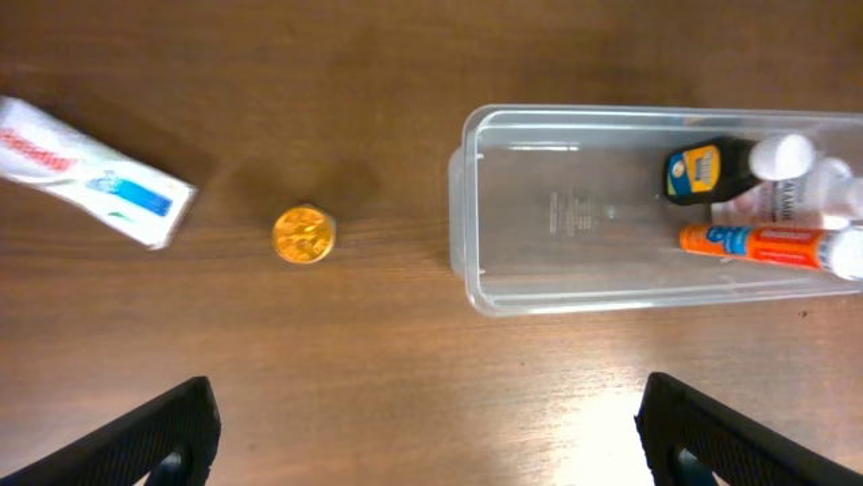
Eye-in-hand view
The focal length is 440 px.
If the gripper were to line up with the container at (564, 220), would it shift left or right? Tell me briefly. The container at (564, 220) is positioned to the gripper's right.
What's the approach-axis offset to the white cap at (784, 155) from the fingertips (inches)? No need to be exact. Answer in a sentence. Counting only the direction the gripper points, the white cap at (784, 155) is ahead of the jaw tips by 9 in.
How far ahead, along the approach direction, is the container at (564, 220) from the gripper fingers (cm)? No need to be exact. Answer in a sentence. The axial distance from the jaws to the container at (564, 220) is 29 cm.
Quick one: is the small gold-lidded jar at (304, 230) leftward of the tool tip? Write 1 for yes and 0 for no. 1
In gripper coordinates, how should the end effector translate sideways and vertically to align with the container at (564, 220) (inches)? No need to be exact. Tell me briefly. You'd move 5 in right and 3 in down.
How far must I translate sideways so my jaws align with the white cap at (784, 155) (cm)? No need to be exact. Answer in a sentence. In the left-right direction, the white cap at (784, 155) is displaced from the claw by 24 cm right.
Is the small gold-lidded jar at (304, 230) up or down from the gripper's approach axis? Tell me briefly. Shift down.
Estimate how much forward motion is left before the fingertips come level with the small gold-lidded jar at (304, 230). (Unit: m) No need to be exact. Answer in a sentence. Depth-wise, along the approach, the small gold-lidded jar at (304, 230) lies in front of the fingers by 0.20 m.
